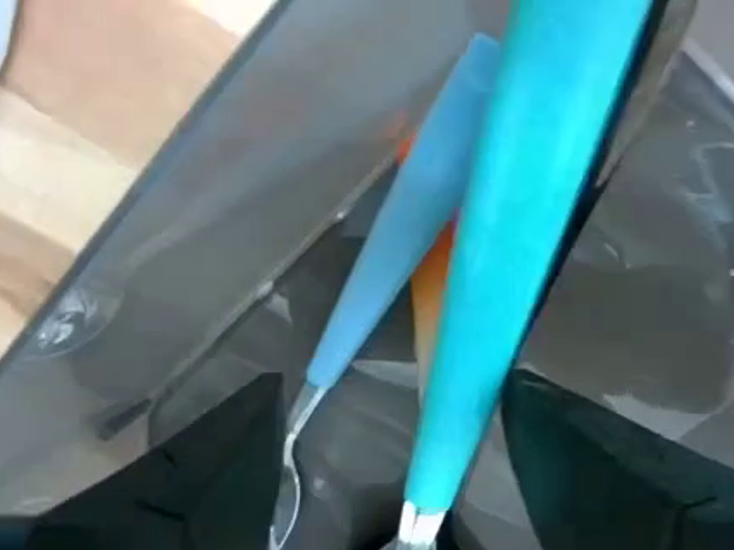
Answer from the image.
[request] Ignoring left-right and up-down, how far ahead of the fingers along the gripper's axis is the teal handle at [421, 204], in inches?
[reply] Something like 1in.
